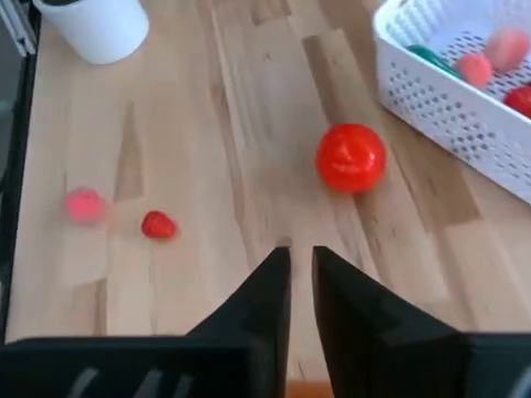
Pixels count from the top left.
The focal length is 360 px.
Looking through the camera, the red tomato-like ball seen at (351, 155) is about 26.8 centimetres away.
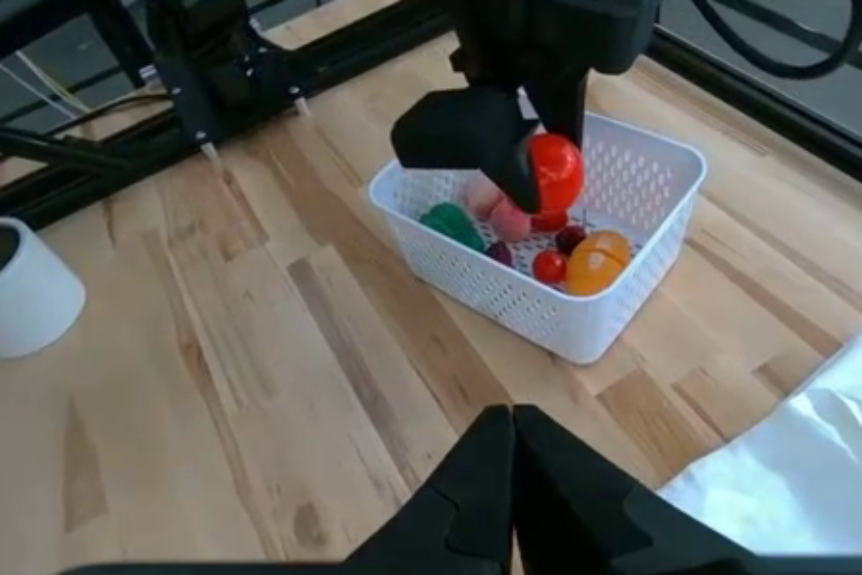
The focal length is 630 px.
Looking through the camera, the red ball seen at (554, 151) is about 38.0 centimetres away.
